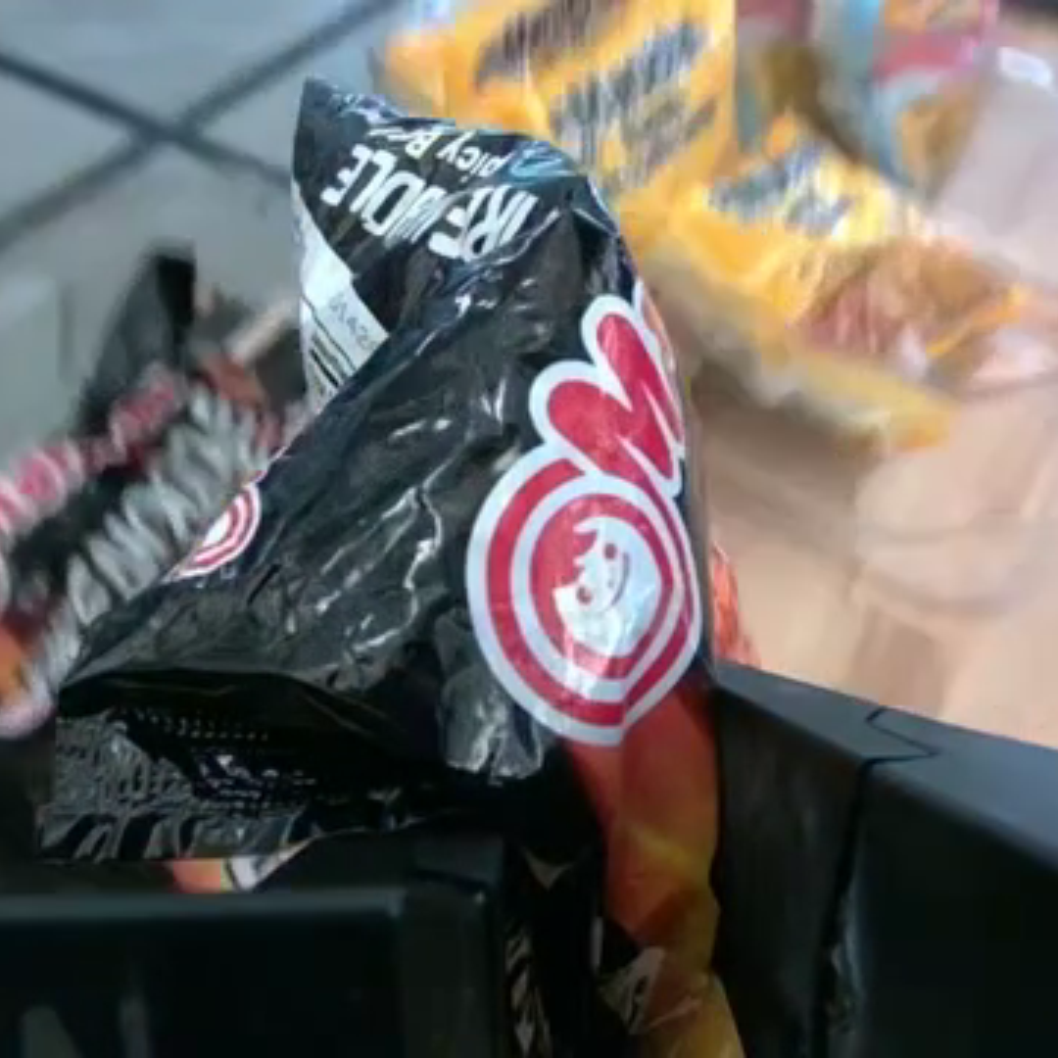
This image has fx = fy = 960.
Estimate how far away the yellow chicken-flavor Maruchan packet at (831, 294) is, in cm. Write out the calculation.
Real size ≈ 9.9 cm
Edge pixels: (696, 185), (938, 381)
Size in pixels = √((938 − 696)² + (381 − 185)²) = 311 px
Depth = focal length × real size ÷ size in pixels = 960 × 9.9 ÷ 311 = 30.6 cm
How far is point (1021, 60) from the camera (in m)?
0.551
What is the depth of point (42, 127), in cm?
184.5
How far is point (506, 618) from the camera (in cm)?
7.6
